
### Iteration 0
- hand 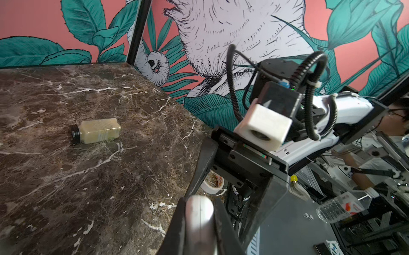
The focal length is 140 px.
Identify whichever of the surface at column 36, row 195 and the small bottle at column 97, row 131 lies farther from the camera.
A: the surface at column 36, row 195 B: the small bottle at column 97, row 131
B

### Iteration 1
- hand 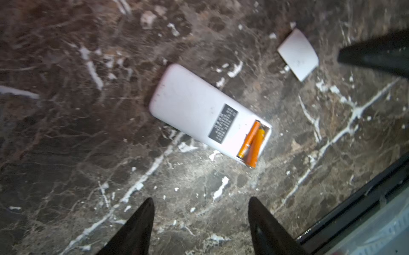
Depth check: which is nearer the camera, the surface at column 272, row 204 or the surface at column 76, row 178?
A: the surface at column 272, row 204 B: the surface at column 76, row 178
B
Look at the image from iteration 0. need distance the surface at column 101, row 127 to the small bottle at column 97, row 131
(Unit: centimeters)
1.4 centimetres.
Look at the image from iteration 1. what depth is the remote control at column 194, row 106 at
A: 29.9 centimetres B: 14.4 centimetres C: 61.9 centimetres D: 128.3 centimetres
B
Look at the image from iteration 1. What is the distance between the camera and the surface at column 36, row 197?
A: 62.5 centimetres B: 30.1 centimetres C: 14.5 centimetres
C
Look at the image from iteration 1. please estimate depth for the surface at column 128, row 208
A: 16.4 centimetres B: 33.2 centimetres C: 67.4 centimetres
A
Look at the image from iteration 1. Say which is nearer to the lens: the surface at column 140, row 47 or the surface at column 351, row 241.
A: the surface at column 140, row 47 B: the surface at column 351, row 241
A
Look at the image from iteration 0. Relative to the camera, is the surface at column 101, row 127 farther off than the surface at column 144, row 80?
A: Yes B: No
B
